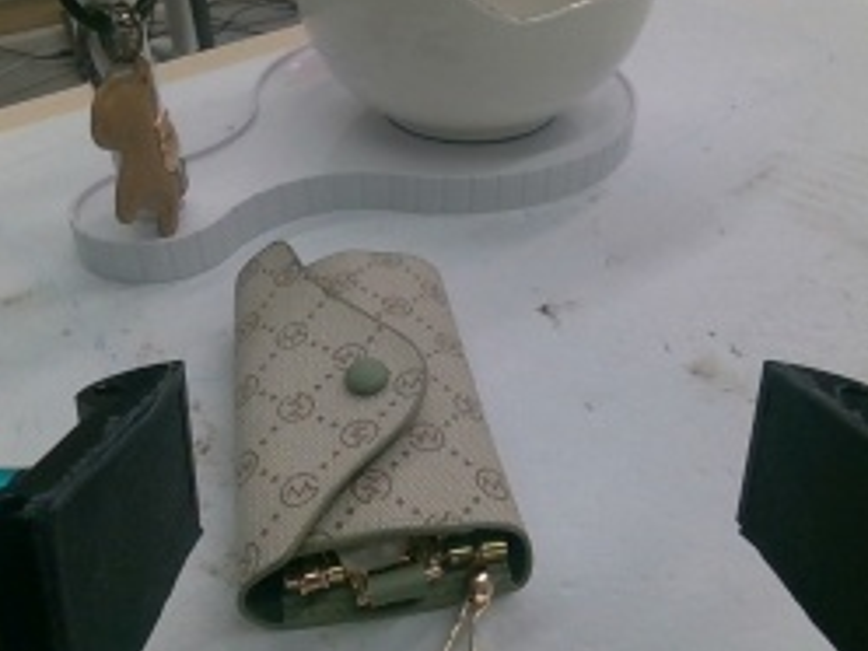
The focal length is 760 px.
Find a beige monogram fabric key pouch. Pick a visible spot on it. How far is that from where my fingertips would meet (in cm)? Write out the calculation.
Where the fingertips would meet: at (467, 449), depth ≈ 11.4 cm
Beige monogram fabric key pouch: at (379, 519), depth ≈ 15.6 cm
Forward = object depth − fingertip depth = 15.6 − 11.4 = 4.2 cm
Right of the fingertips ≈ -1.4 cm
Down from the fingertips ≈ 1.7 cm
Straight-line distance = √(forward² + right² + down²) = √(4.2² + (-1.4)² + 1.7²) = 4.7 cm
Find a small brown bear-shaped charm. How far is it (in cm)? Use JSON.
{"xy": [131, 120], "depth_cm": 21.7}
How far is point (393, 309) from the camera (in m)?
0.206
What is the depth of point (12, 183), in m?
0.305
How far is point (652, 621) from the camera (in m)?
0.167
